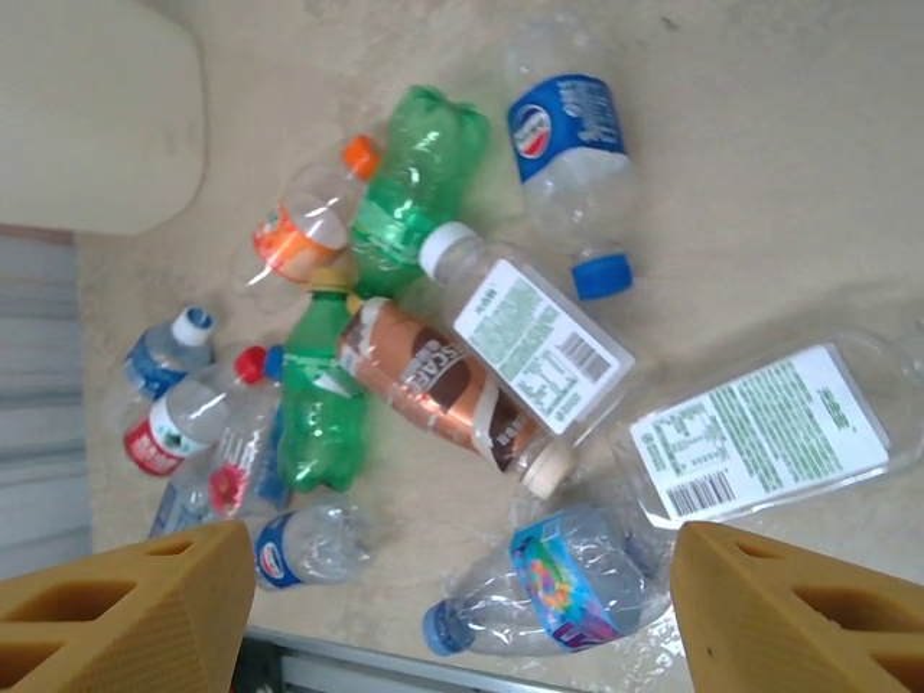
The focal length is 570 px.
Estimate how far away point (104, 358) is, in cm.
68.2
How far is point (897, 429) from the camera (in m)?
0.26
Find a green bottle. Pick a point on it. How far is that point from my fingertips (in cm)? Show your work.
Where the fingertips would meet: at (462, 548), depth ~ 9.4 cm
Green bottle: at (438, 136), depth ~ 33.7 cm
Forward = object depth - fingertip depth = 33.7 - 9.4 = 24.3 cm
Right of the fingertips ~ -1.3 cm
Down from the fingertips ~ -15.7 cm
Distance = sqrt(forward**2 + right**2 + down**2) = sqrt(24.3**2 + (-1.3)**2 + (-15.7)**2) = 29.0 cm
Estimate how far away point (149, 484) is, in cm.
62.0
